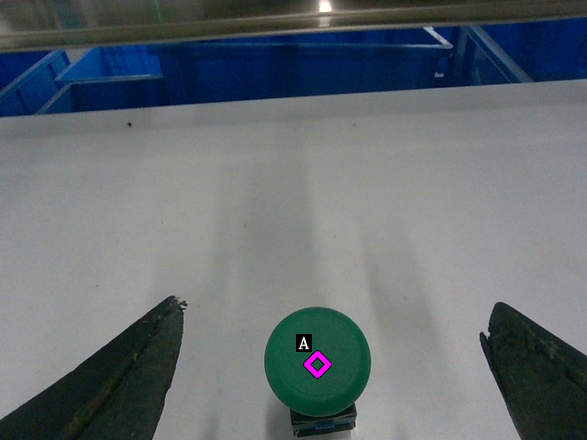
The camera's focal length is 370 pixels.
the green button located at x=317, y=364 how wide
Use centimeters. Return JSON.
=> {"value_cm": 3.7}
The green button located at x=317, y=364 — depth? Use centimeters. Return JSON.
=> {"value_cm": 12.8}
